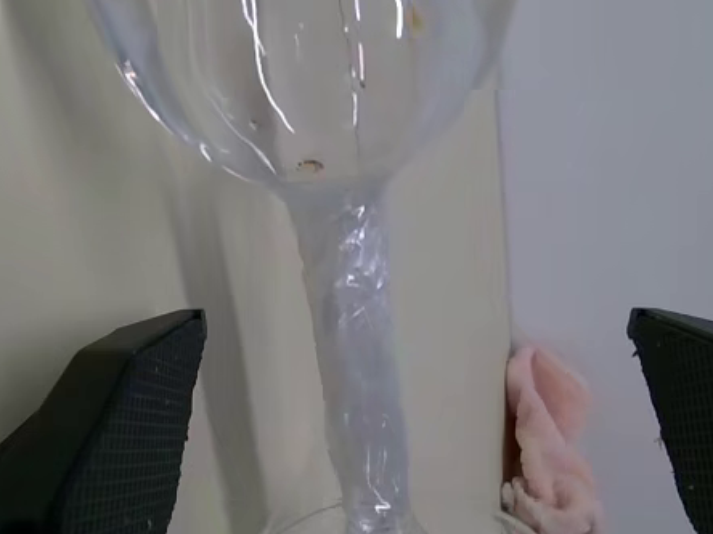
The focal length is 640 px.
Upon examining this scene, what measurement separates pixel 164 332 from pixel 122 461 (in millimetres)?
20

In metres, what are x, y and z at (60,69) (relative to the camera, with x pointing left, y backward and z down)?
(0.045, -0.094, -0.030)

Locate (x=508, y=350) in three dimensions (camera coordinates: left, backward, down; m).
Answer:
(-0.133, -0.552, 0.073)

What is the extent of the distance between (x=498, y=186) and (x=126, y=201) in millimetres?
471

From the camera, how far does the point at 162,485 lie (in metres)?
0.084

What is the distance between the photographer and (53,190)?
0.094 meters

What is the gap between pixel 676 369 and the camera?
89 mm

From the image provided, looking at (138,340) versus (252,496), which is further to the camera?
(252,496)

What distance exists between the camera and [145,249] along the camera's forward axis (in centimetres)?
10.9

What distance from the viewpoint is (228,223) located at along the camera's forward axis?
0.426ft

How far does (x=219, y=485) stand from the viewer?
0.135 meters

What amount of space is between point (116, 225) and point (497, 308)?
446 mm

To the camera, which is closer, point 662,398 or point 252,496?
point 662,398

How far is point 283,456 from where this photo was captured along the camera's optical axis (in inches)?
6.08

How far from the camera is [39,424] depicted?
2.54 inches

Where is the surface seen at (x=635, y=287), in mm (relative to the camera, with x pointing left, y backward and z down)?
(-238, -535, 18)

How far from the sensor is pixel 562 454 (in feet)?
1.758
